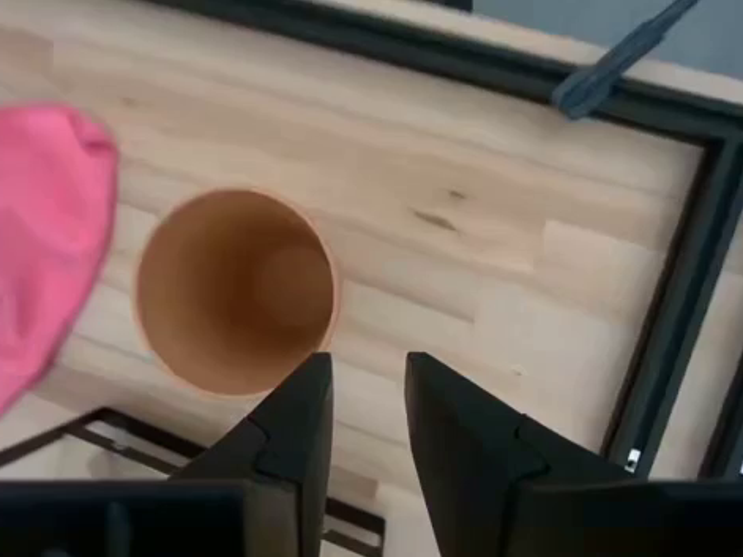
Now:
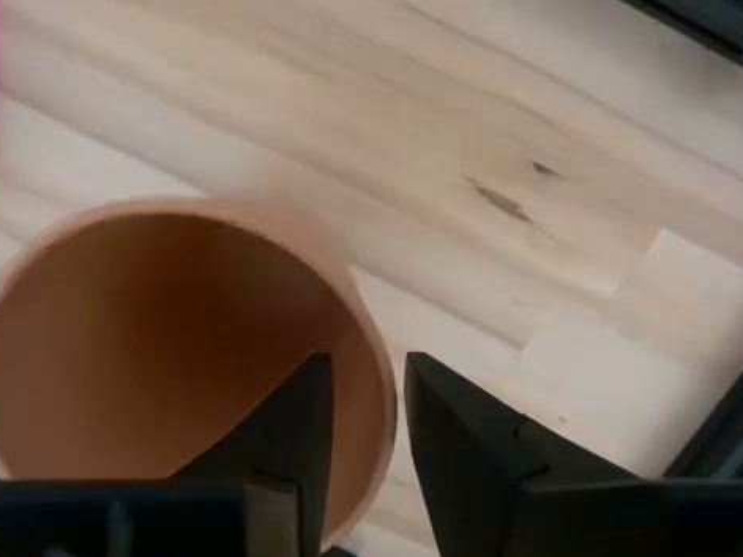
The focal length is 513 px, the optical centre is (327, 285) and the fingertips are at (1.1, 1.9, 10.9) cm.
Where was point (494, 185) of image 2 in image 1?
[426, 209]
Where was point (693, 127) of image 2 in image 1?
[548, 152]
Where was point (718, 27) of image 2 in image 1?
[533, 93]
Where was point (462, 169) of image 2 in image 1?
[405, 203]
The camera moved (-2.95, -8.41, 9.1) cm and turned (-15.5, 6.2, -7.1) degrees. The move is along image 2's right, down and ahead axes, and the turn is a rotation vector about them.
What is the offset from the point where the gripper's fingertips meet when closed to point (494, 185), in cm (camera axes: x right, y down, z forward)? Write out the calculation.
In image 1: (426, 209)
Lens distortion: small
Corrected for the turn = (426, 209) rotated by (15.5, -6.2, 7.1) degrees = (393, 71)
Parallax in y = 71 - 185 = -114 px
Pixels from centre = 71 - 285 = -214 px
Depth = (focal length * move down - pixels from centre * move ahead) / parallax = (513 * (-8.41) - (-214) * 9.1) / (-114) = (-4314.33 - (-1947.4)) / (-114) = -2366.93 / (-114) = 20.8 cm
Right of the camera = (x - centre x) * depth / focal length = (494 - 327) * 20.8 / 513 = 6.8 cm
Down from the camera = (y - centre y) * depth / focal length = (185 - 285) * 20.8 / 513 = -4.1 cm
From the fingertips = (right, down, depth) - fingertips = (6.8, -4.1, 20.8) - (1.1, 1.9, 10.9) = (5.7, -6.0, 9.9) cm
Between the fingers? no
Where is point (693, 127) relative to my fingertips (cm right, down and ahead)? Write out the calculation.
In image 1: (548, 152)
Lens distortion: small
Corrected for the turn = (548, 152) rotated by (15.5, -6.2, 7.1) degrees = (528, 27)
Parallax in x = 528 - 693 = -165 px
Pixels from centre = 528 - 327 = 201 px
Depth = (focal length * move right - pixels from centre * move ahead) / parallax = (513 * (-2.95) - 201 * 9.1) / (-165) = (-1513.35 - 1829.1) / (-165) = -3342.45 / (-165) = 20.3 cm
Right of the camera ≈ 14.7 cm
Down from the camera ≈ -6.3 cm
From the fingertips = (right, down, depth) - fingertips = (14.7, -6.3, 20.3) - (1.1, 1.9, 10.9) = (13.6, -8.2, 9.4) cm
Between the fingers? no
